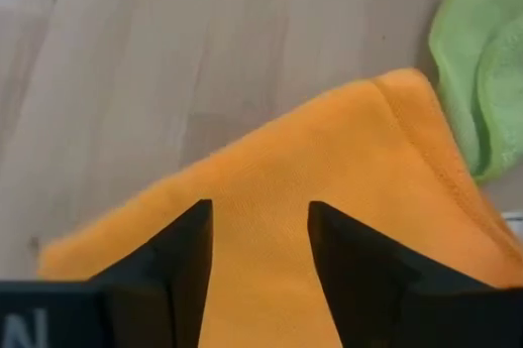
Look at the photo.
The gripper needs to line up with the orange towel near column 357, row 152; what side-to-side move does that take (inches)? 2.2 in to the right
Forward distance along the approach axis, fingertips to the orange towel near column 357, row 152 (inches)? 2.3 in
